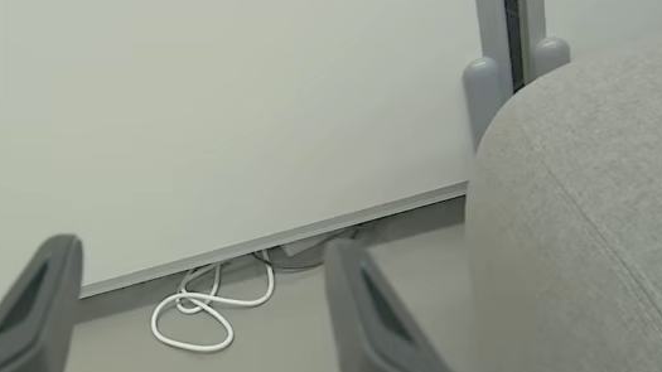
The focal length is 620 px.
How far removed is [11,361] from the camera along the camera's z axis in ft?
0.232

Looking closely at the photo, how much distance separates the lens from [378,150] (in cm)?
80.5

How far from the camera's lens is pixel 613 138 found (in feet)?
1.241

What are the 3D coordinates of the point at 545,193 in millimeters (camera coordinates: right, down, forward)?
(121, 5, 386)

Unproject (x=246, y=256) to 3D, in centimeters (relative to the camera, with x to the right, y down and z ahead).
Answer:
(-13.2, 11.0, 94.9)

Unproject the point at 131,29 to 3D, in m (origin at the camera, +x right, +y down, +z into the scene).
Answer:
(-0.224, -0.177, 0.678)

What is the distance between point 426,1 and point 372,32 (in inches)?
2.53

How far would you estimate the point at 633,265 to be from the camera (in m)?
0.309

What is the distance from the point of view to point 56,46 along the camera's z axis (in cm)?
67.2

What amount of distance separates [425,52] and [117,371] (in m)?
0.568

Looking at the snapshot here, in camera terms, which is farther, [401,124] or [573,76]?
[401,124]

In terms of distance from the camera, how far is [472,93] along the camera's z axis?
779mm

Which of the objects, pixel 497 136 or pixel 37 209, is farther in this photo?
pixel 37 209

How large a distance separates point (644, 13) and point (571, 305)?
1.781ft

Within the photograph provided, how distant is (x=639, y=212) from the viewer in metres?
0.326

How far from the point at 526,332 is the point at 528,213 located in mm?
71

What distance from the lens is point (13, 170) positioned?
0.742 meters

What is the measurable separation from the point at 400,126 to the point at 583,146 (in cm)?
41.3

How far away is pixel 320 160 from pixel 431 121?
14.1 cm

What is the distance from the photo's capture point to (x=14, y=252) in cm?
80.3

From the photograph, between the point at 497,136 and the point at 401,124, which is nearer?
the point at 497,136
